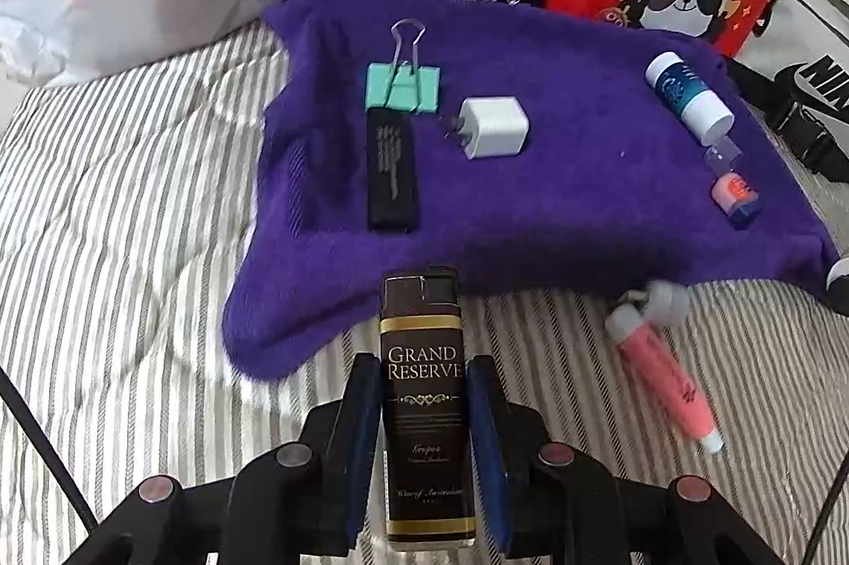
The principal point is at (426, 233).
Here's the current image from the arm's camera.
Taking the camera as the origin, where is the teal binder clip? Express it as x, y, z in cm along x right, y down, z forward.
(-1.1, -9.6, 25.2)
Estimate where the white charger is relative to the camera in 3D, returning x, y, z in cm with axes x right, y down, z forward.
(3.7, -6.5, 22.7)
